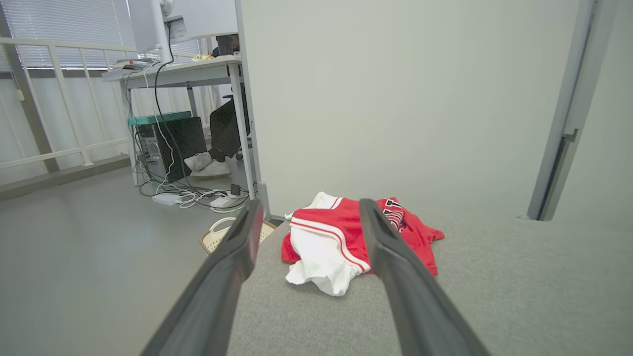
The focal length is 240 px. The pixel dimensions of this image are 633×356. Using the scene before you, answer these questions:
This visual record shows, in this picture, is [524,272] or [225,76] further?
[225,76]

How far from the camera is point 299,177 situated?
1.00 metres

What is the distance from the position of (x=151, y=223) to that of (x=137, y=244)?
8.45 inches

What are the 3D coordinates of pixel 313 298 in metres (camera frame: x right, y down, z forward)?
(-0.003, 0.134, 0.295)

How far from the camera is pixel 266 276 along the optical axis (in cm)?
34.5

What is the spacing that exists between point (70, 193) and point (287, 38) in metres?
2.14

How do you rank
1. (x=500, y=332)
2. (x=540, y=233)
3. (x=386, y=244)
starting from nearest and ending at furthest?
(x=386, y=244) → (x=500, y=332) → (x=540, y=233)

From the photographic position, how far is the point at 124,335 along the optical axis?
67.6cm

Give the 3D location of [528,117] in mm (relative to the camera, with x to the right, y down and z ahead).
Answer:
(580, -196, 639)

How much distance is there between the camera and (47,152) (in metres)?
1.82

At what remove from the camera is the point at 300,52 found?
0.82 m

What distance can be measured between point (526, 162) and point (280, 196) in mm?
871

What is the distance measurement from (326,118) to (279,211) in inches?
18.89

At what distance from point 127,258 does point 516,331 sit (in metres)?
1.30

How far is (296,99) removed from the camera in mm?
886

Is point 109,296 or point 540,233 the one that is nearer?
point 540,233

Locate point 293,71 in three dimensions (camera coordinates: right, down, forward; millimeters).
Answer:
(-82, -416, 855)

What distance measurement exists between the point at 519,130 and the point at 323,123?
59.0 centimetres

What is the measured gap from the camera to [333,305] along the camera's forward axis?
0.28 m

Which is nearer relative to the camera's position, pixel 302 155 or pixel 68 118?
pixel 302 155

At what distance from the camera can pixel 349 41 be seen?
2.453ft

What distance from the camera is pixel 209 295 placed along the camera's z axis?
6.4cm

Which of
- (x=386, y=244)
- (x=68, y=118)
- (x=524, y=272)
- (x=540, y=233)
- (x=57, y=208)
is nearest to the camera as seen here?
(x=386, y=244)
